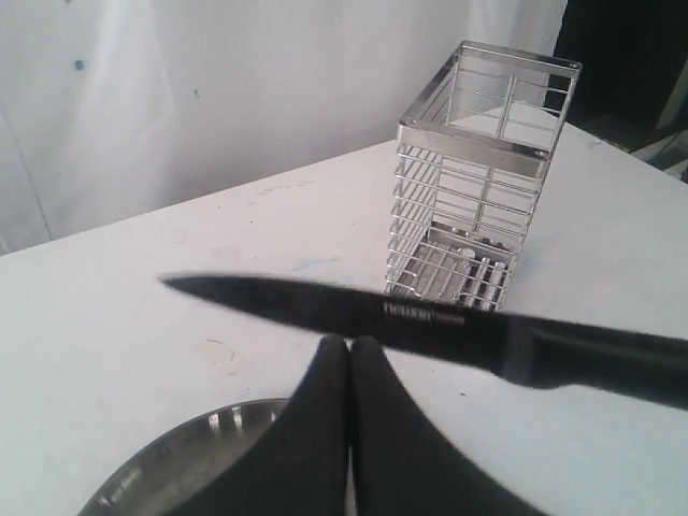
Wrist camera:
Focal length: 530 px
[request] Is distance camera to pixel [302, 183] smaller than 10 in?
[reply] no
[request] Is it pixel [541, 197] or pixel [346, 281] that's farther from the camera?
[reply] pixel [541, 197]
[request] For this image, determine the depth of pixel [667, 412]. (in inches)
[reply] 17.4 in
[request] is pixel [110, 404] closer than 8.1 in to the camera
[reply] no
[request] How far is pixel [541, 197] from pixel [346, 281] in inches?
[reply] 12.7 in
